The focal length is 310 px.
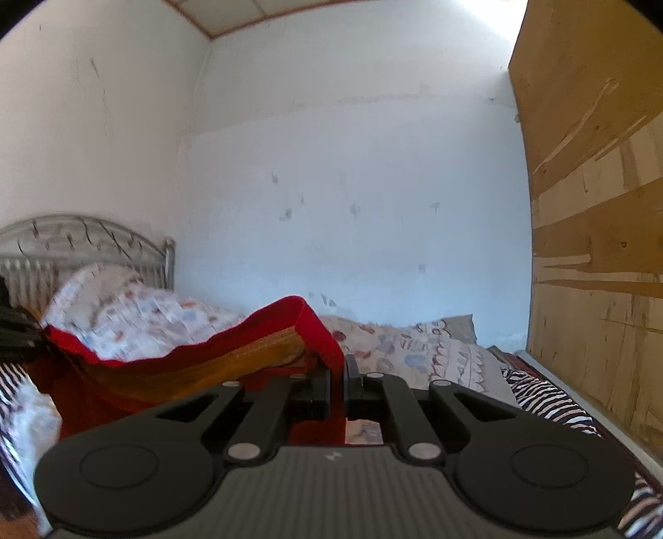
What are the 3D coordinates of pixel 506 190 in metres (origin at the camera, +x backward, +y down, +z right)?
(-1.417, -0.530, 0.930)

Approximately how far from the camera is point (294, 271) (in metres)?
1.767

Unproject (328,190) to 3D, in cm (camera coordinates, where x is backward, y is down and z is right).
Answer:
(-170.2, -56.4, -3.8)

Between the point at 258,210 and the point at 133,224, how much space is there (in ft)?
2.858

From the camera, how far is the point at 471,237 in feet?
4.880

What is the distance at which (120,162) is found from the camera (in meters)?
1.496

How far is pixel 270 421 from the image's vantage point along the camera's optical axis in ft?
0.224

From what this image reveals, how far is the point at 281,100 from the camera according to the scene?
1.781m

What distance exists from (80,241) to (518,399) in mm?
2073

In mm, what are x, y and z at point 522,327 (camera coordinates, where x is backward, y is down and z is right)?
(-1413, 206, 1000)

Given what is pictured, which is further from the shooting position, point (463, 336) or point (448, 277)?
point (448, 277)

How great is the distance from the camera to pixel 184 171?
6.574ft

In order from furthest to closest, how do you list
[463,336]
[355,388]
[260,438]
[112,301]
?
[463,336]
[112,301]
[355,388]
[260,438]

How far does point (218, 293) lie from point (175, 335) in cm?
113.2

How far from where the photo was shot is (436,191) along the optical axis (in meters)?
1.533

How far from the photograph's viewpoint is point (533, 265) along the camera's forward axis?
1.350 metres

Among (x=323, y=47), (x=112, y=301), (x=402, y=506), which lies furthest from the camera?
(x=323, y=47)

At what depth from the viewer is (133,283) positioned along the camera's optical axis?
1090 millimetres

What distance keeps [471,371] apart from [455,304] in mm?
887

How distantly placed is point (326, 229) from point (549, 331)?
4.195 feet

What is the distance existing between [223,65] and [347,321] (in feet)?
7.825

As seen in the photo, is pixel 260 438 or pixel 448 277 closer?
pixel 260 438
